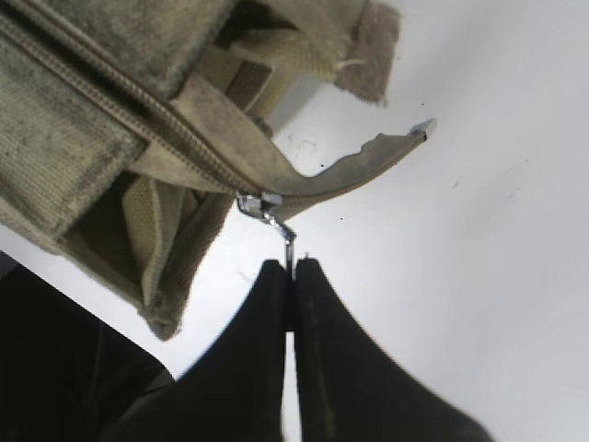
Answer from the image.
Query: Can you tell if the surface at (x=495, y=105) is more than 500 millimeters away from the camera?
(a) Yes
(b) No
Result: b
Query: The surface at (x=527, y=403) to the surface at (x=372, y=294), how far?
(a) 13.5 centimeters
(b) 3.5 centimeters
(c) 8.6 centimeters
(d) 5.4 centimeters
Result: a
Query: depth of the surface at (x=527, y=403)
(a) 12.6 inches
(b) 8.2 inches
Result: a
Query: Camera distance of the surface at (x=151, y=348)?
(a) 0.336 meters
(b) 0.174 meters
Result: a
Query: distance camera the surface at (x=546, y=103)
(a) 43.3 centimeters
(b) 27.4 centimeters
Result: b
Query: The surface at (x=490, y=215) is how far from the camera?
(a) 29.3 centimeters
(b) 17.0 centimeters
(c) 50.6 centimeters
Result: a
